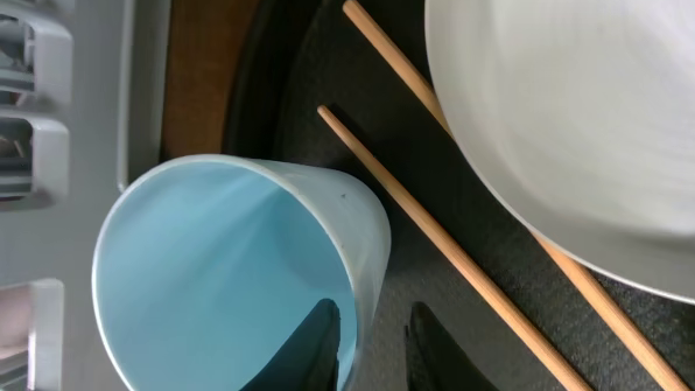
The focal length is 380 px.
If the robot grabbed at the view's centre and missed the plate at [587, 60], on which side of the plate at [587, 60] did that attempt land, left or right? left
In image pixels, stepping by dx = x of the thin wooden chopstick at [589, 287] minus x of the blue cup at [239, 238] moves you which way, left or right? right
Which way should I push the thin wooden chopstick at [589, 287] to get it closer to the blue cup at [239, 238]: left or right, from the camera's view? left
Is the left half of the image free of the part of the plate at [587, 60]? yes
